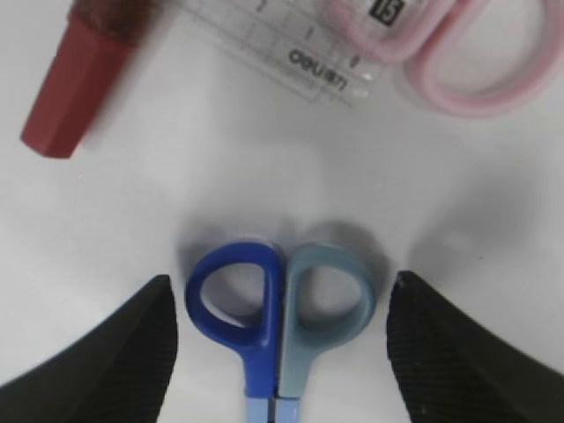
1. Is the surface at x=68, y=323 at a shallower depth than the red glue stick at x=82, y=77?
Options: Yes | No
No
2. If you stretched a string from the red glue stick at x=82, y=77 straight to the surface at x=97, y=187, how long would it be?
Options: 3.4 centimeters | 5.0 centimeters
3.4 centimeters
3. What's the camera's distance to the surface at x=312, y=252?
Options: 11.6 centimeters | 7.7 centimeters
11.6 centimeters
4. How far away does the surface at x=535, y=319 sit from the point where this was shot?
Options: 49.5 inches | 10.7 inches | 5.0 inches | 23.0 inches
5.0 inches
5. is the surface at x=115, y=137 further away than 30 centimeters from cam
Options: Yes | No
No
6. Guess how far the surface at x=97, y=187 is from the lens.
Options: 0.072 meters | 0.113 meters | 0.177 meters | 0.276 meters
0.113 meters
